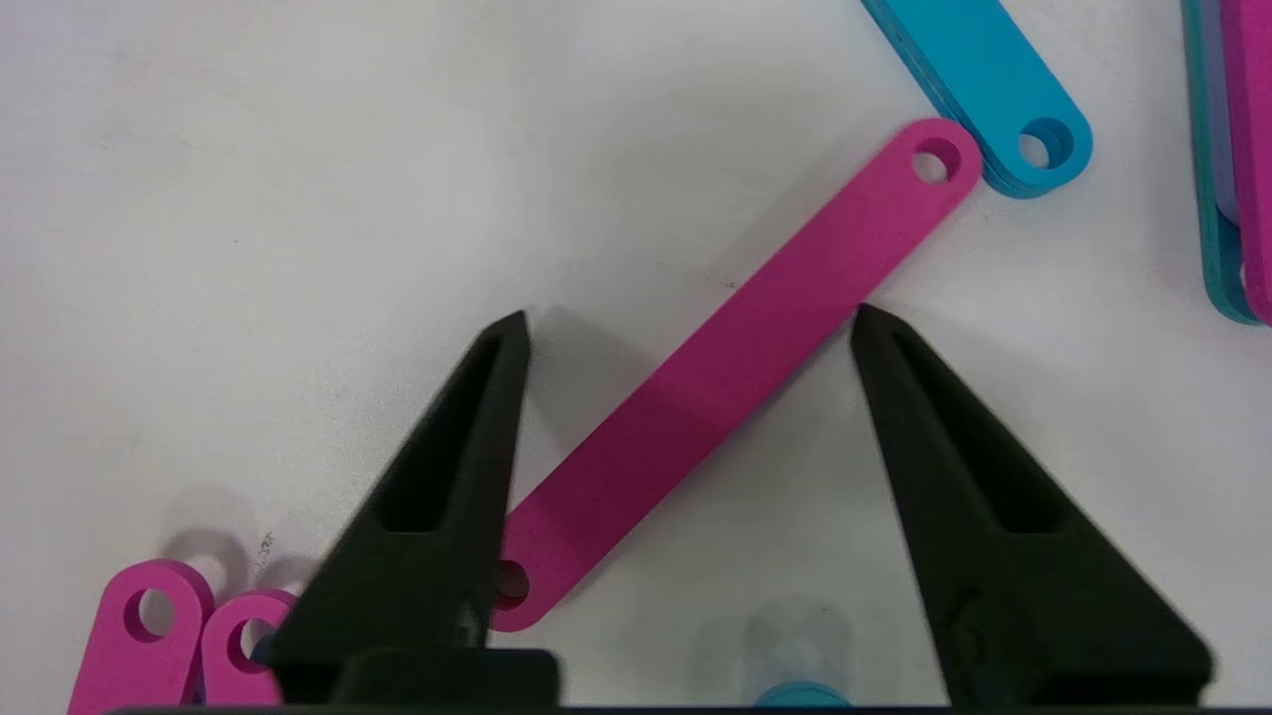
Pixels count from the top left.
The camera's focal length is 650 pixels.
Prompt: Tell me the distance from the camera to the loose pink strip.
Response: Approx. 0.116 m

Prompt: I need the width of the loose pink strip.
Response: Approx. 0.018 m

Prompt: How long is the loose pink strip in reality?
Response: Approx. 0.113 m

